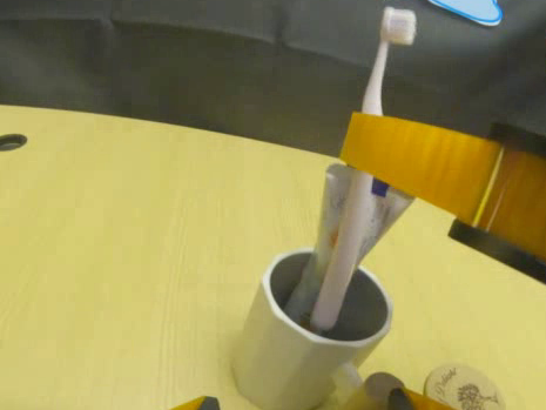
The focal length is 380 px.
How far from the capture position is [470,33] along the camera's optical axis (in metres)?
0.591

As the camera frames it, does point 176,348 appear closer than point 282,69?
Yes

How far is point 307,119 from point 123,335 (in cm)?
53.0

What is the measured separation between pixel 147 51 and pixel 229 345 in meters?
0.604

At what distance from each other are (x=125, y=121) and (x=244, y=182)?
26.8 centimetres

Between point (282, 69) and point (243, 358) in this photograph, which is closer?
point (243, 358)

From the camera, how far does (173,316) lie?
289mm

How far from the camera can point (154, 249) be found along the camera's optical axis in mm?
352

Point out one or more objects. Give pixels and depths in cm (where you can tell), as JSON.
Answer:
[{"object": "toothpaste tube", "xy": [329, 219]}, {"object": "white cup", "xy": [301, 348], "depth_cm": 18.7}, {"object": "white toothbrush", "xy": [397, 27]}, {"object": "pale wooden desktop", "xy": [19, 283], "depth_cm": 26.6}, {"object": "round coaster", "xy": [465, 395], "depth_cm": 28.2}]

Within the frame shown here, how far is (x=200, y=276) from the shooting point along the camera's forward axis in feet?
1.112

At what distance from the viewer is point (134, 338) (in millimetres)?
259

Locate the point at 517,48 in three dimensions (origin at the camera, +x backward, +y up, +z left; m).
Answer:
(-0.588, 0.384, -0.482)

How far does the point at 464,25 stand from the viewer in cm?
58.6

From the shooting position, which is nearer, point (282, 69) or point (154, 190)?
point (154, 190)

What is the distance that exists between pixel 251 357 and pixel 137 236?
202 millimetres

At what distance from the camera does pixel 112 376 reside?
8.82 inches

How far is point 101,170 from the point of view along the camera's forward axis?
0.450m

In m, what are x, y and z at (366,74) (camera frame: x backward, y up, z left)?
(-0.639, 0.276, -0.166)
